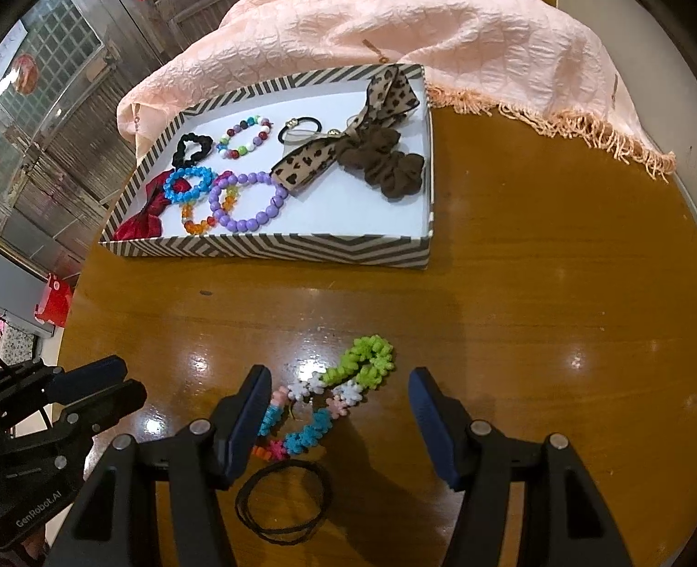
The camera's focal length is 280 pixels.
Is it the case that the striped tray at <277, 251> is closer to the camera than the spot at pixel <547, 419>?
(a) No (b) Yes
a

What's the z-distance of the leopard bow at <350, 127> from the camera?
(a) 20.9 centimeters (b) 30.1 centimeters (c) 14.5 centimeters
a

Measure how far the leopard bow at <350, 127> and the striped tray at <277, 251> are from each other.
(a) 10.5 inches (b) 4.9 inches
b

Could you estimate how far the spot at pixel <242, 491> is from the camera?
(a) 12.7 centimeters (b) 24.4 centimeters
a

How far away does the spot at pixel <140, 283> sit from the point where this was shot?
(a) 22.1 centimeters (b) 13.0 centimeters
a

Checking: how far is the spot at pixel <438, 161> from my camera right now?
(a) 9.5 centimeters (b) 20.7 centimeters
b

